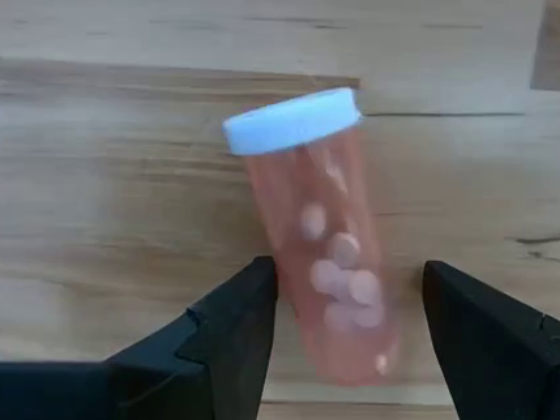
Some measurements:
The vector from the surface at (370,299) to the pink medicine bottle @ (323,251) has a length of 2 cm.
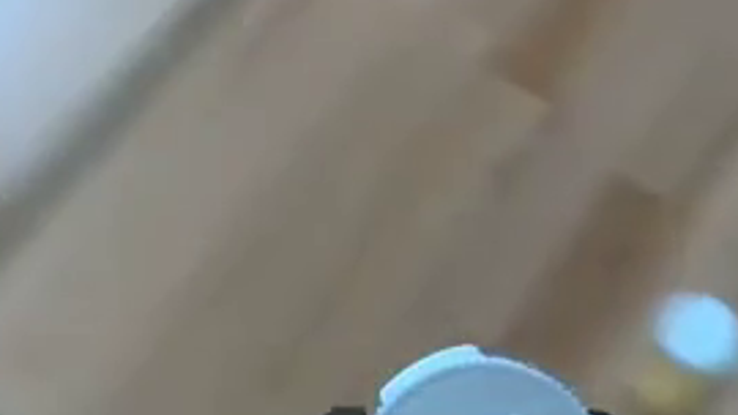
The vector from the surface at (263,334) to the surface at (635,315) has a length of 16 cm.
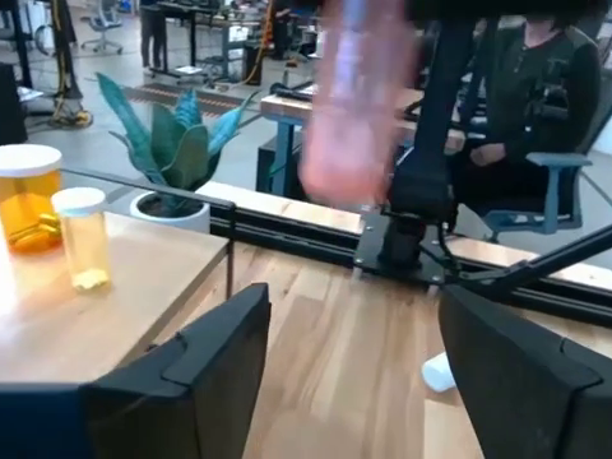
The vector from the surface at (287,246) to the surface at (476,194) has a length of 130 cm.
